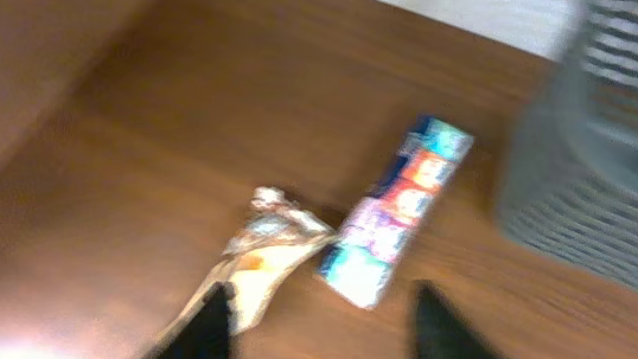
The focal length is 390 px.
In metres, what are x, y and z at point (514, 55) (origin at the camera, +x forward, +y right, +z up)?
(0.638, 0.338, 0.216)

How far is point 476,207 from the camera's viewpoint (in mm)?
530

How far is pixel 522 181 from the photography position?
38.6 cm

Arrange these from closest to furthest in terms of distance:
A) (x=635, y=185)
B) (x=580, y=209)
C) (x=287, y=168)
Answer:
(x=635, y=185) → (x=580, y=209) → (x=287, y=168)

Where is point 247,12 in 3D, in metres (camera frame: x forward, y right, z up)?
(0.685, -0.128, 0.299)

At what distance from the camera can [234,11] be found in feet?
2.25

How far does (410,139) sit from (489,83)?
21.7 centimetres

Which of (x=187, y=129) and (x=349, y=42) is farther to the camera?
(x=349, y=42)

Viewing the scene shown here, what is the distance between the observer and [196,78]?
2.057 ft

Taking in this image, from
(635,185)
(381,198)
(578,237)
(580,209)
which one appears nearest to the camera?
(635,185)

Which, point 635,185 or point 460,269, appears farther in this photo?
point 460,269

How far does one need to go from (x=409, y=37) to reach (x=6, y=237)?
66.7cm

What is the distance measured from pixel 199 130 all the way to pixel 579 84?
489 mm

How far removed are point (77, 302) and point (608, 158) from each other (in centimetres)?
57.7

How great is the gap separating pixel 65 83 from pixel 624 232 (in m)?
0.76

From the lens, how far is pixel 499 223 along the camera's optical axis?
19.10 inches

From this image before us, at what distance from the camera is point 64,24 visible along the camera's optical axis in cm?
57.9

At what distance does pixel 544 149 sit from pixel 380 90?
0.32 m

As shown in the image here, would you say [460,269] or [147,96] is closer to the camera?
[460,269]

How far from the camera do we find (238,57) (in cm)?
64.4

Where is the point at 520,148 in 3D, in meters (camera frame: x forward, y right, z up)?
(0.445, 0.241, 0.037)

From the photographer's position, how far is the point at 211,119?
0.60 metres

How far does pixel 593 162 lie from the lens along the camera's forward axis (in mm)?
250
